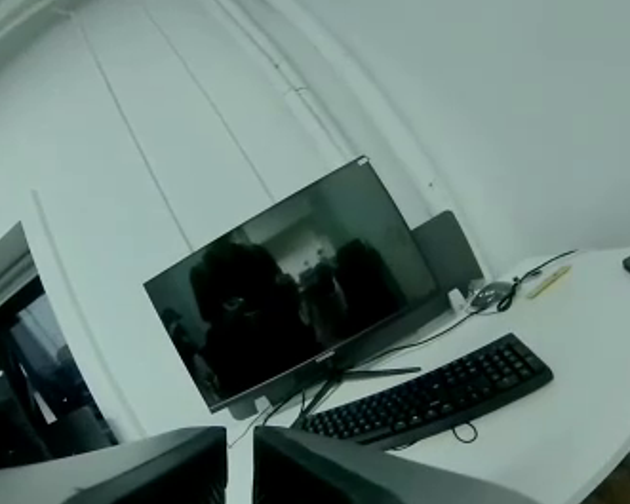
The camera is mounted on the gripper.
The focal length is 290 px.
Question: From this vantage point, how far off is the surface at (410, 50)? A rough figure will do.
Answer: approx. 93 centimetres

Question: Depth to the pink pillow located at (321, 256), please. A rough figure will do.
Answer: not in frame

